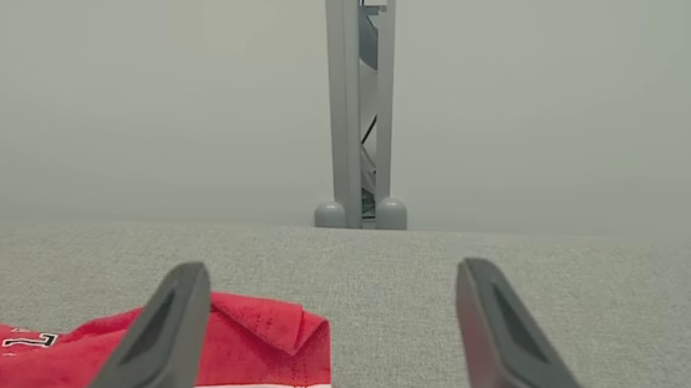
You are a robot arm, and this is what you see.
Of the spot at pixel 203,230 and the spot at pixel 486,280, the one farther from the camera is the spot at pixel 203,230.
Looking through the camera, the spot at pixel 315,42 is about 68.5 cm away.
Of the spot at pixel 374,81 and the spot at pixel 507,241, the one nearer the lens is the spot at pixel 507,241.
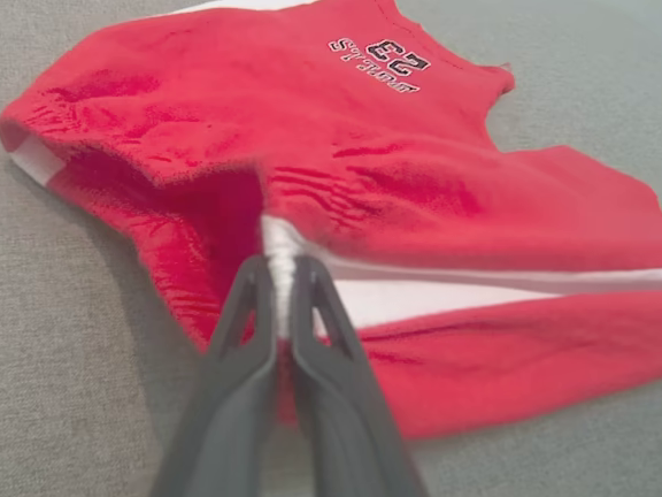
Of the spot at pixel 144,474 and the spot at pixel 514,102, the one farther from the camera is the spot at pixel 514,102.
Looking through the camera, the spot at pixel 17,92 is about 24.7 cm away.
Of the spot at pixel 623,50 and the spot at pixel 130,489, the one nearer the lens is the spot at pixel 130,489.
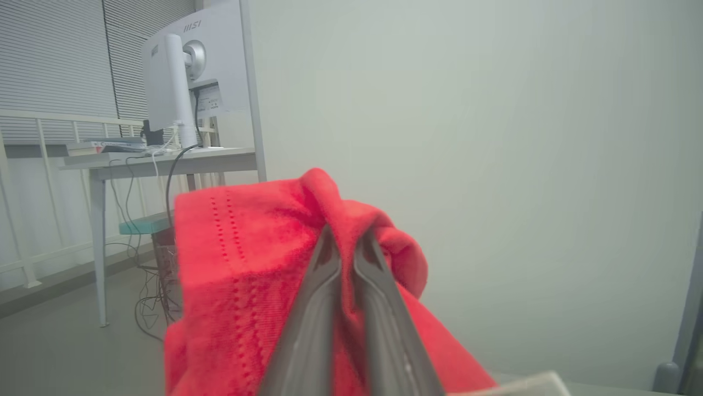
Looking through the camera, the spot at pixel 368,33 is about 61.9 cm away.
Of the spot at pixel 344,39 and the spot at pixel 526,69, the one nearer the lens is the spot at pixel 526,69.
